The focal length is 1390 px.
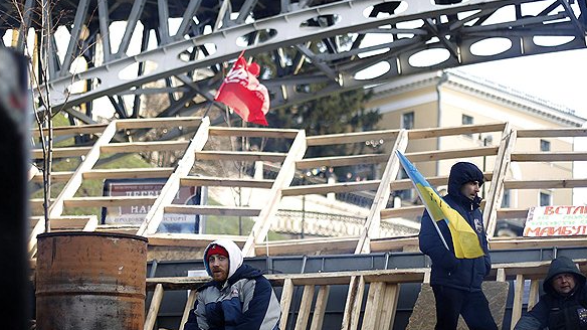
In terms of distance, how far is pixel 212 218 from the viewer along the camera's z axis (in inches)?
1552

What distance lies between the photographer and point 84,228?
16424mm

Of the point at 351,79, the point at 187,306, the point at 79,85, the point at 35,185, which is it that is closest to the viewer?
the point at 187,306

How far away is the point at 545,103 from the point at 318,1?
46.9 metres

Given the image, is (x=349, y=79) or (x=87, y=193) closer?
(x=349, y=79)

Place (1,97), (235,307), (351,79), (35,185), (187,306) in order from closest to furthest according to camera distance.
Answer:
(1,97) → (235,307) → (187,306) → (35,185) → (351,79)

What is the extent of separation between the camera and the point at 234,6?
27.0 meters

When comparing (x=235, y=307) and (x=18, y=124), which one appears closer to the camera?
(x=18, y=124)

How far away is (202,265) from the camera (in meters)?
13.6

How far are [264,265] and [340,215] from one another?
27789 mm

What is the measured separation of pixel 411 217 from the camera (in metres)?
46.7

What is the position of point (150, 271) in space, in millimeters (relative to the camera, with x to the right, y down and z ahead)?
(-1402, 1037, 13704)

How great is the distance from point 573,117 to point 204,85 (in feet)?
161

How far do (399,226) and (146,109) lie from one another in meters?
10.5

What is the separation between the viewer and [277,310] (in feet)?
30.9

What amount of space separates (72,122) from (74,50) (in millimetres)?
6947

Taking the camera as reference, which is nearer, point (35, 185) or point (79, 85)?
point (35, 185)

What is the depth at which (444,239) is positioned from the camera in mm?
9582

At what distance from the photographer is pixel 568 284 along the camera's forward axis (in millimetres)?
9537

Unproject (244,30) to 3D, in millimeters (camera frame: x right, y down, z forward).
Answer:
(-840, -2311, 23981)

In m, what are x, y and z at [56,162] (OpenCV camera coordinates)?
(-4.18, -0.05, 24.65)

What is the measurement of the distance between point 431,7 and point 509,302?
11902 mm

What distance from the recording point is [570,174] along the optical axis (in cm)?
6525
